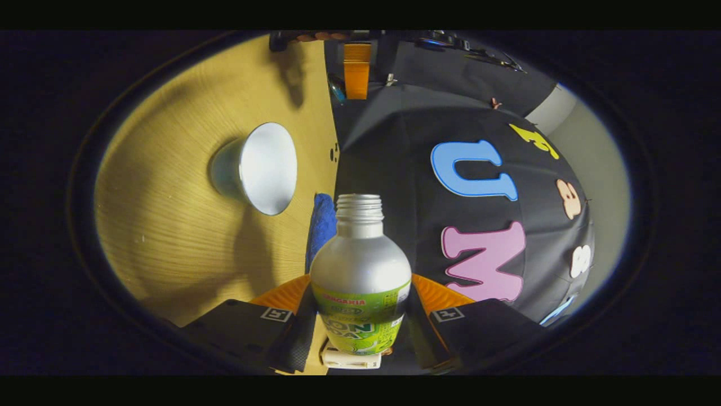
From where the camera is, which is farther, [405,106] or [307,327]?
[405,106]

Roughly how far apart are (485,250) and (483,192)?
8.31 inches

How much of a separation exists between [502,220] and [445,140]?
0.366m

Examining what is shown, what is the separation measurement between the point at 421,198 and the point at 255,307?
0.527 m

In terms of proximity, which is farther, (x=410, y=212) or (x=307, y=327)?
(x=410, y=212)

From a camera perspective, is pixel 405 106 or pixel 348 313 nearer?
pixel 348 313

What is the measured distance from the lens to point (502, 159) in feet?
1.584

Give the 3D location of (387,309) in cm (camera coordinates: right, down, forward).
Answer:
(1.6, 6.9, 9.1)

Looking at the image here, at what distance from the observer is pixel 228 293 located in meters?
0.101

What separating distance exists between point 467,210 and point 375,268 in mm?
500

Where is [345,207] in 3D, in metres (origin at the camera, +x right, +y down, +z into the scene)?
(-0.009, 0.000, 0.103)

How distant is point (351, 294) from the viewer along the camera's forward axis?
0.086 metres

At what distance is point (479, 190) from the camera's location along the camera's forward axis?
19.13 inches

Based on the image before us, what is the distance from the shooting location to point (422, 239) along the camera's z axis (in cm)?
48.5

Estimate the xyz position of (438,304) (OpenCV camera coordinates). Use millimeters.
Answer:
(46, 65, 85)

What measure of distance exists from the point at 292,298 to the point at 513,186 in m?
0.707

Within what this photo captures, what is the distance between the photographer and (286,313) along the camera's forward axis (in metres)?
0.074

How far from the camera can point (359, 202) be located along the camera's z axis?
102mm

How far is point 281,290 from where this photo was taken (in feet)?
0.342

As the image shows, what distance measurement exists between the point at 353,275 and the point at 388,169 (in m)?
0.548

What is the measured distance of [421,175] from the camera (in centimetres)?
55.5
